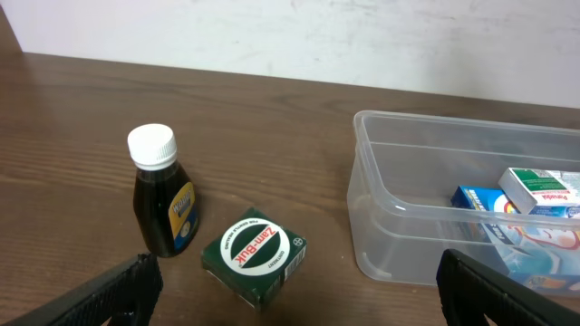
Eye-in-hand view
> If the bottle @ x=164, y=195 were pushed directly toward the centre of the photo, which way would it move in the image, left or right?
Right
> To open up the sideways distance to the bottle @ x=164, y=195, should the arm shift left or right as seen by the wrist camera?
Right
